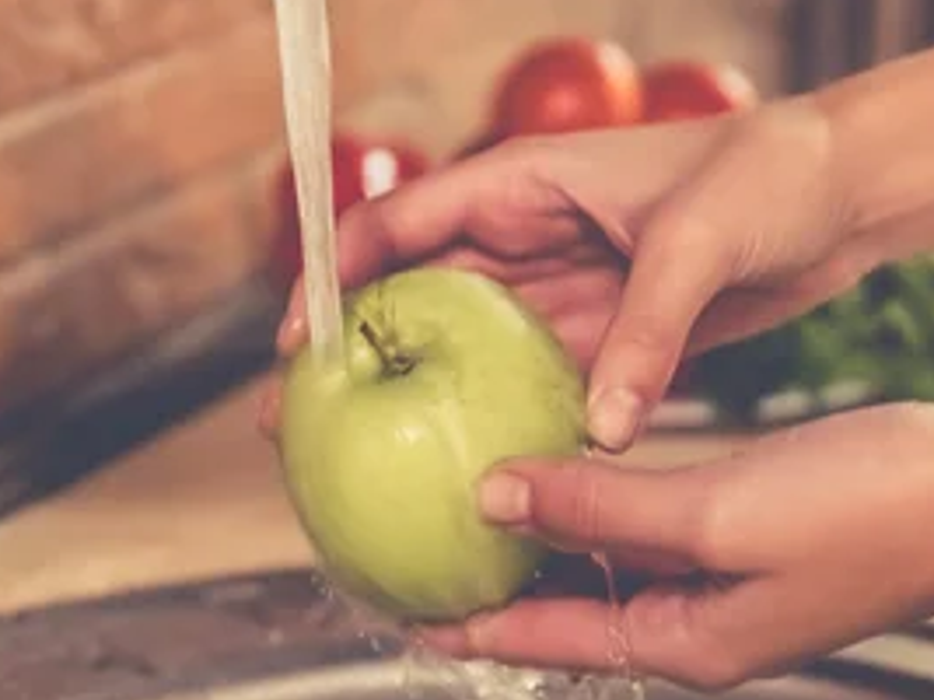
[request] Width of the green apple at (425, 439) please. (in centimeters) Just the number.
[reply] 7.4
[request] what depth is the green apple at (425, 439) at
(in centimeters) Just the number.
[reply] 93.5
